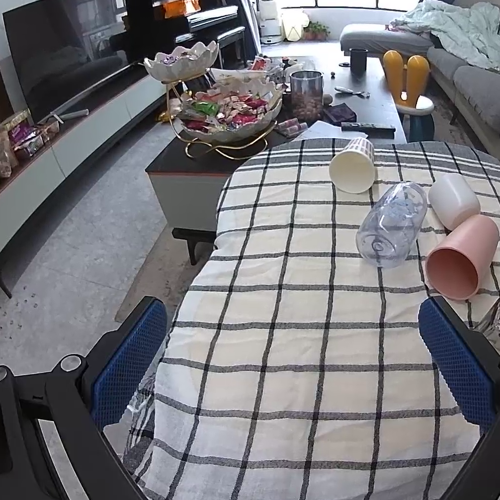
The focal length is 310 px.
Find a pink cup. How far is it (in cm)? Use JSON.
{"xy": [458, 266], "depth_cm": 33.7}
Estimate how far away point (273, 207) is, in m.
0.466
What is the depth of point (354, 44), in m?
2.218
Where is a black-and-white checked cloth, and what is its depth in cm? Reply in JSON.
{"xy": [300, 396], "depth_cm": 25.6}
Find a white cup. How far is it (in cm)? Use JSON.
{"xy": [352, 169], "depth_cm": 46.1}
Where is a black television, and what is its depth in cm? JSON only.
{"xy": [65, 55], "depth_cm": 135.3}
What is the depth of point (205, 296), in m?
0.351
